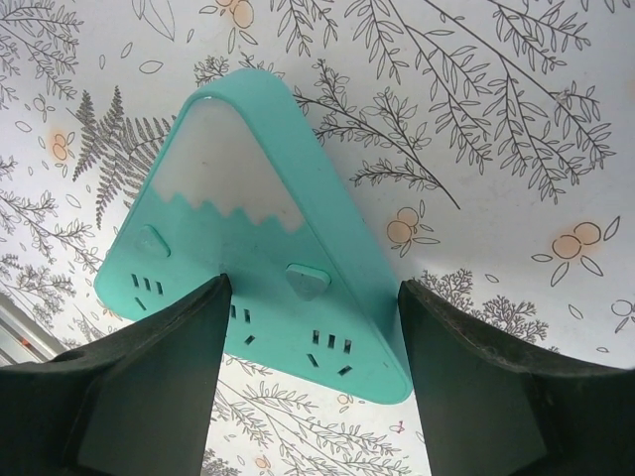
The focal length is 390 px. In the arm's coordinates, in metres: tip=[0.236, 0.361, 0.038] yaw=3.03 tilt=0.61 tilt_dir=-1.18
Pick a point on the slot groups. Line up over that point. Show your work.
Slot groups: pixel (327, 342)
Going straight down, the gripper lands at: (314, 286)
Offset right in the picture ≈ 0.009 m
Offset up in the picture ≈ -0.017 m
Picture right, in the arm's axes = (cos(yaw), sin(yaw)) = (cos(3.03), sin(3.03)) = (-0.994, 0.111)
Picture up, in the arm's axes = (-sin(yaw), cos(yaw)) = (-0.111, -0.994)
Move = offset right × picture right + offset up × picture up = 0.009 × (-0.994, 0.111) + (-0.017) × (-0.111, -0.994) = (-0.007, 0.018) m
Target = tip + move = (0.236, 0.361) + (-0.007, 0.018) = (0.229, 0.379) m
Length of the move = √((-0.007)² + 0.018²) = 0.019 m
Lined up before moving (within 0.02 m)? 0.019 < 0.02, so yes
